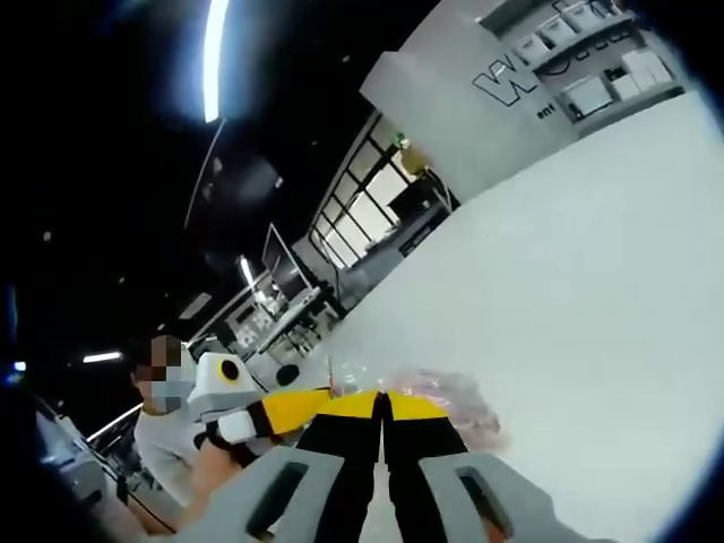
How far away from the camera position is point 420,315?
1.297 ft

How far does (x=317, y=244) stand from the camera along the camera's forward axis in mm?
6182

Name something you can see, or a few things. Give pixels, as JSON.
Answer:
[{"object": "person", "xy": [163, 430]}]

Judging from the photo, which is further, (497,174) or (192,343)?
(192,343)

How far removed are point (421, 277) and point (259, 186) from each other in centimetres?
54.2

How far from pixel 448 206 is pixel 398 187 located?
1.571 metres

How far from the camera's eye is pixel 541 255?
0.852 ft

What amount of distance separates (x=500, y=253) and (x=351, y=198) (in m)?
4.848

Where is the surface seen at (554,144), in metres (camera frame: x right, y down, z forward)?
(1.770, -1.353, 1.567)

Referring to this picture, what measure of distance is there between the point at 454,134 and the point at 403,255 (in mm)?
1510

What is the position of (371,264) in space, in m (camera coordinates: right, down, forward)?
(-0.053, -0.184, 2.686)

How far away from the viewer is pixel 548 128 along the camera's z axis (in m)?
1.526

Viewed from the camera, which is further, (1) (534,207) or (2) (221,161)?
(2) (221,161)

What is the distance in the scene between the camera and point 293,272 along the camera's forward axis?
28.51 inches

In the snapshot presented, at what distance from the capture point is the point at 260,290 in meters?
5.800

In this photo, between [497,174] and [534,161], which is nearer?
[534,161]

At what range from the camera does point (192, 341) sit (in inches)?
202.11

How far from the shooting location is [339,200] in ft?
16.624
